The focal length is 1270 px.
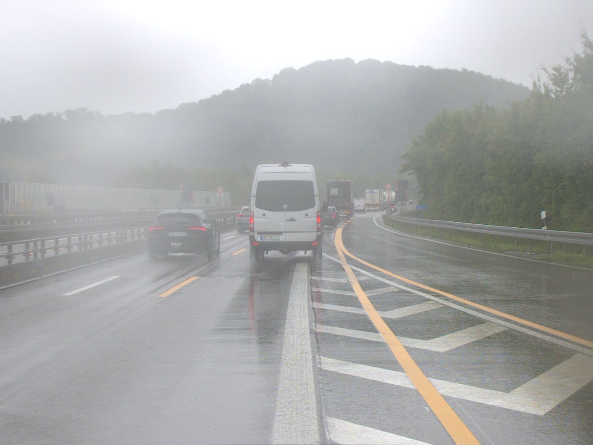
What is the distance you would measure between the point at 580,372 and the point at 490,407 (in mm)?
2230

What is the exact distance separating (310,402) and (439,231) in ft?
178

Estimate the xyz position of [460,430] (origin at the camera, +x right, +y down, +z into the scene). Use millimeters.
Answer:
(1129, 1419, 8732)

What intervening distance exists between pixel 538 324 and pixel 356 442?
8.77 meters

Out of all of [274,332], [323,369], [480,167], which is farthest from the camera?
[480,167]

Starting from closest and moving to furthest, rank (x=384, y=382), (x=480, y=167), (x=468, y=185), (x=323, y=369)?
(x=384, y=382) → (x=323, y=369) → (x=480, y=167) → (x=468, y=185)

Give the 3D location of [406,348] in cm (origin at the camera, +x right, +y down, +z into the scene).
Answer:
(119, 135, 1374)

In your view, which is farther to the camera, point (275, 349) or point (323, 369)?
point (275, 349)

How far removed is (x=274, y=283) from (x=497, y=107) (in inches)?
1767

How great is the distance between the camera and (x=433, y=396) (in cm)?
1020

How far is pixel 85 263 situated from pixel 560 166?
25282 mm

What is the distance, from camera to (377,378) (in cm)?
1135

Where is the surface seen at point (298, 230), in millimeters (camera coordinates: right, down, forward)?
(47, 200, 33275)

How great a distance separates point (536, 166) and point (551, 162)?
22.9 ft

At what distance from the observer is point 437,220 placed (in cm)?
6749

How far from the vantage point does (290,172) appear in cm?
3336

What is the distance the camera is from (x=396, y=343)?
559 inches

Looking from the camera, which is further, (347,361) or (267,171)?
(267,171)

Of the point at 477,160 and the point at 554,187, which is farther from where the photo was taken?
the point at 477,160

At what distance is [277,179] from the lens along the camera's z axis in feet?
110

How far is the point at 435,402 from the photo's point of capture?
9945 mm

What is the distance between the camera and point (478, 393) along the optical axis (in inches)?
409

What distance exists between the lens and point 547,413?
9397mm
